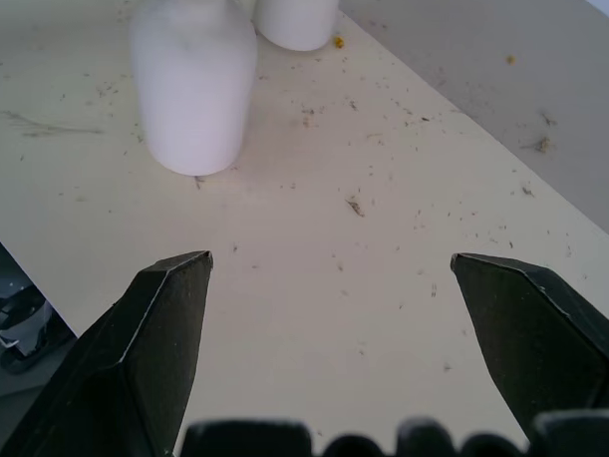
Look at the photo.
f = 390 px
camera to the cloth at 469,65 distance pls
No cloth in view, so I can't say.
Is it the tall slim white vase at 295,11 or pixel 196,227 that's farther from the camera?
The tall slim white vase at 295,11.
